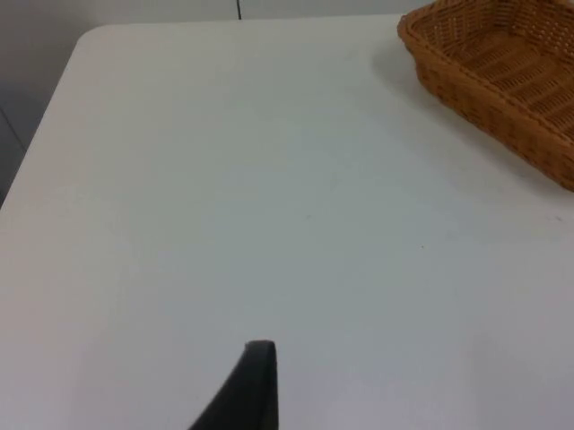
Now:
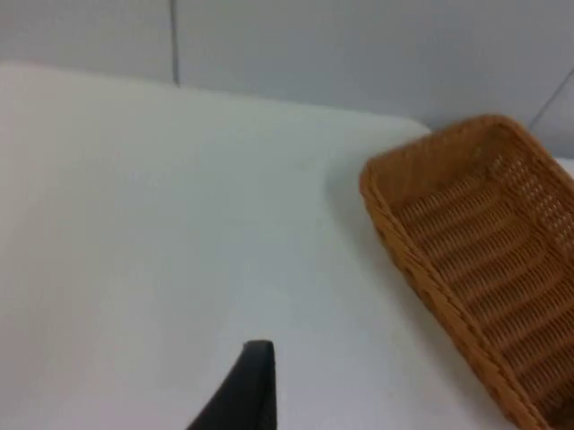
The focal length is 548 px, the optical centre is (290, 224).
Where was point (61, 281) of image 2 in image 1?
[174, 139]
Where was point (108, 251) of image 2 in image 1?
[206, 119]
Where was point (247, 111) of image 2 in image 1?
[298, 27]
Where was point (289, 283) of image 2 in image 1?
[353, 122]
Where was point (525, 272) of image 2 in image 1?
[557, 88]
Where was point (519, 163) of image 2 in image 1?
[534, 12]
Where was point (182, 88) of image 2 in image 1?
[244, 20]
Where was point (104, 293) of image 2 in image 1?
[208, 142]
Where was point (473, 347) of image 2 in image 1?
[514, 113]
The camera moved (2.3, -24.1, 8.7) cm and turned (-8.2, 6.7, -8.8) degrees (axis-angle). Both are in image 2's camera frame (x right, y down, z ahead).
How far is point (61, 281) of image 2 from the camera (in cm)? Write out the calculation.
In image 1: (174, 139)
Lens distortion: small
Without the rotation = (174, 139) rotated by (8.2, -6.7, 8.8) degrees = (121, 29)
Shift in y = 29 - 281 = -252 px
Pixels from centre = 29 - 224 = -195 px
Depth = (focal length * move down - pixels from centre * move ahead) / shift = (548 * (-24.1) - (-195) * 8.7) / (-252) = (-13206.8 - (-1696.5)) / (-252) = -11510.3 / (-252) = 45.7 cm
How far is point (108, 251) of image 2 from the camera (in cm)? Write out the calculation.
In image 1: (206, 119)
Lens distortion: small
Without the rotation = (206, 119) rotated by (8.2, -6.7, 8.8) degrees = (159, 14)
Shift in y = 14 - 251 = -237 px
Pixels from centre = 14 - 224 = -210 px
Depth = (focal length * move down - pixels from centre * move ahead) / shift = (548 * (-24.1) - (-210) * 8.7) / (-237) = (-13206.8 - (-1827)) / (-237) = -11379.8 / (-237) = 48.0 cm
